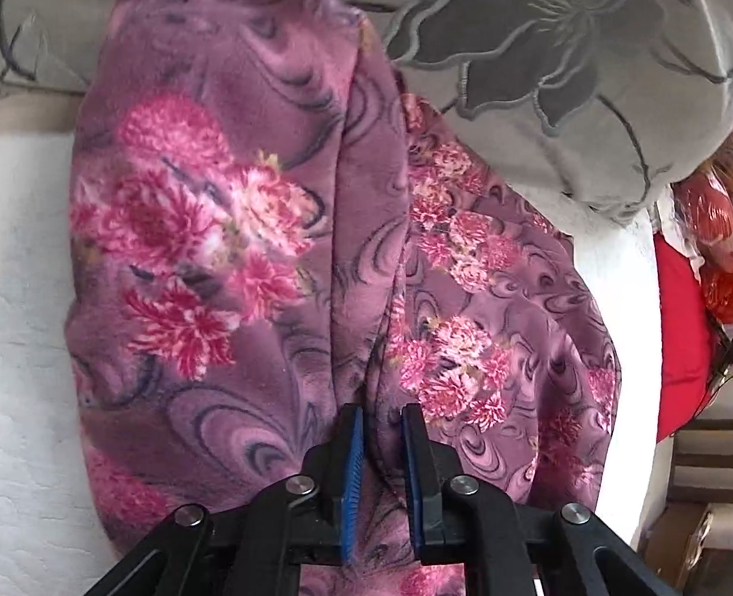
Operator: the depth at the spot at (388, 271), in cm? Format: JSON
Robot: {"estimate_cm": 13}
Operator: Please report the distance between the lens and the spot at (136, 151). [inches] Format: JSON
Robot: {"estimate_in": 4}
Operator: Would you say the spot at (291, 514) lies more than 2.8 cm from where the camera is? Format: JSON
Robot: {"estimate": true}
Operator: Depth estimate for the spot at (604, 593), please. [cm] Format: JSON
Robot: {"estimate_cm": 4}
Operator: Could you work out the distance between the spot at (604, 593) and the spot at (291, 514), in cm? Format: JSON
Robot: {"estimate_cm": 6}
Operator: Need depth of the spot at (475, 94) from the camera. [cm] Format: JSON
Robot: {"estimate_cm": 16}
